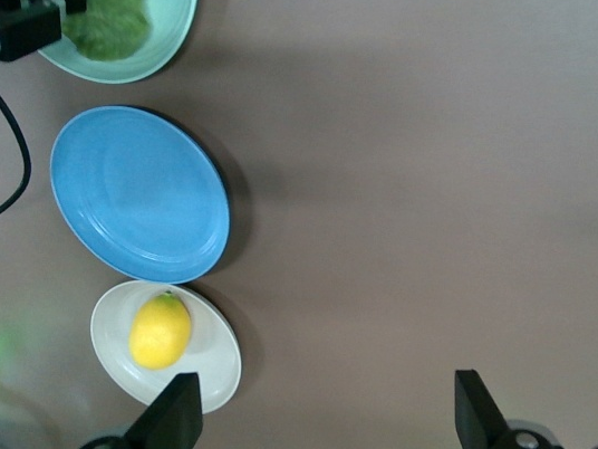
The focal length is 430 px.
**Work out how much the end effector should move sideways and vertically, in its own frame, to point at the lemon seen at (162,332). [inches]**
left 8.1 in, down 4.1 in

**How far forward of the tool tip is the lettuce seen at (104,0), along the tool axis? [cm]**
23.9 cm

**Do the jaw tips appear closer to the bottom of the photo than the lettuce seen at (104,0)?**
yes

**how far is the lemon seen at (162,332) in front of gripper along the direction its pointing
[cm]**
31.0 cm

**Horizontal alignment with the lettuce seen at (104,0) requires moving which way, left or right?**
left

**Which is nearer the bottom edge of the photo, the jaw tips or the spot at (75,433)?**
the spot at (75,433)

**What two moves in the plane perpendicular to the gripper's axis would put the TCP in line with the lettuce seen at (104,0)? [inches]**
left 8.2 in, up 8.9 in

